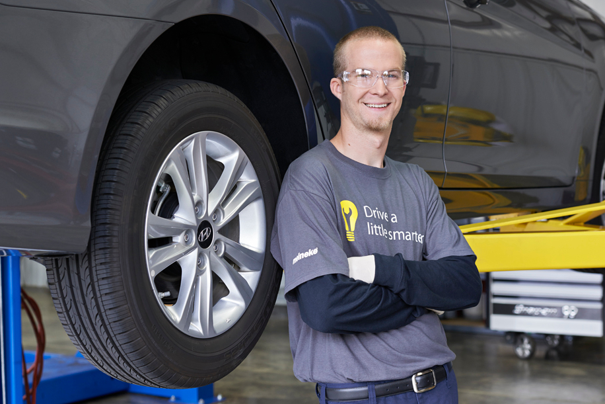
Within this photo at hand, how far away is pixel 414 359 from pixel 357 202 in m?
0.41

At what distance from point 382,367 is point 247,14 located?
87 cm

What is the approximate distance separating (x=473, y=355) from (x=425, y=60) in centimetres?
612

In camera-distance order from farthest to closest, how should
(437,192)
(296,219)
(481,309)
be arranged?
1. (481,309)
2. (437,192)
3. (296,219)

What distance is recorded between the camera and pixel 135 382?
53.5 inches

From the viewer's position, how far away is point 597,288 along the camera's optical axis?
6.92 metres

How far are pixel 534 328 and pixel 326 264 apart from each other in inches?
249

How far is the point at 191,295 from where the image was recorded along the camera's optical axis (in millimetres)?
1347

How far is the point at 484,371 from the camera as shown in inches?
260

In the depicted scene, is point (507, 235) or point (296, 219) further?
point (507, 235)

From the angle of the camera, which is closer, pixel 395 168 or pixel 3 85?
pixel 3 85

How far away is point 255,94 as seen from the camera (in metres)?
1.63

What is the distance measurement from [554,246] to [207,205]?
121 centimetres

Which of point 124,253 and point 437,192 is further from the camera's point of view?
point 437,192

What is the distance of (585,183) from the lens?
2.68 m

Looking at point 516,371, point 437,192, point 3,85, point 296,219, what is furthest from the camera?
point 516,371

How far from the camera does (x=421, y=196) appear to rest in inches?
67.9

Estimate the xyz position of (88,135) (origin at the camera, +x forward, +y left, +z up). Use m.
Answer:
(1.10, 0.36, 0.11)

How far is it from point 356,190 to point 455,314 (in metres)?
7.73

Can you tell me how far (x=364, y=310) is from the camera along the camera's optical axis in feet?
4.79

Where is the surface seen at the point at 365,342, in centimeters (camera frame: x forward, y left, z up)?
(159, -15, -35)

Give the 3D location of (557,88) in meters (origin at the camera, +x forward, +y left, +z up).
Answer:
(2.39, -0.94, 0.42)

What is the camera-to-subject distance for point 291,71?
1501mm
